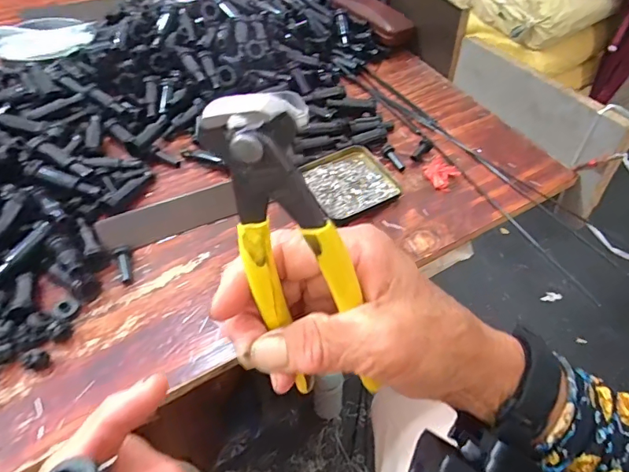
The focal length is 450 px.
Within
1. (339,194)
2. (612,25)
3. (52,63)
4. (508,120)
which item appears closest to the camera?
(339,194)

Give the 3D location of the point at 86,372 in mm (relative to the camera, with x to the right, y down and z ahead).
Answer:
(-177, 107, 397)

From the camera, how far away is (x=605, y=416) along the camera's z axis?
0.754 feet

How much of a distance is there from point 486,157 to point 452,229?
0.479ft

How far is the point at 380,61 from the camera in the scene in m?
0.697

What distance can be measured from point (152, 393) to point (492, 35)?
5.029 feet

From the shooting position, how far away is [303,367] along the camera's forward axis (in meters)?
0.198

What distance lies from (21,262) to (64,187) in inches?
3.60

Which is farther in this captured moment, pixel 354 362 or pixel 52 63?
pixel 52 63

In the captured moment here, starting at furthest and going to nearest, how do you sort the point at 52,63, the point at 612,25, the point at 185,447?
the point at 612,25 > the point at 185,447 > the point at 52,63

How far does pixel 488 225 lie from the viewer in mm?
485

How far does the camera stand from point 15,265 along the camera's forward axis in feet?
1.422

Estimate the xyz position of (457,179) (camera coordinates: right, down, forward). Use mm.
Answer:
(177, -69, 529)

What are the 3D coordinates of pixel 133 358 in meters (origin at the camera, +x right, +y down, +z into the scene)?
(-0.143, 0.098, 0.400)

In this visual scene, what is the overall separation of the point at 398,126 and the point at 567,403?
43.7 centimetres

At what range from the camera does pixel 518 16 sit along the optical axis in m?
1.264

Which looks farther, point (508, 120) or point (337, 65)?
point (337, 65)

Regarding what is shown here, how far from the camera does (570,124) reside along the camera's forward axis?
504 millimetres

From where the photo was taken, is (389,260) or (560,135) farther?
(560,135)

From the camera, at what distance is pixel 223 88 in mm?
586

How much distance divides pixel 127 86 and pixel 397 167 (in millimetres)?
360

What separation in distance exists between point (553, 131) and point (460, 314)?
0.435 m

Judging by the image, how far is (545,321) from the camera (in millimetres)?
1179
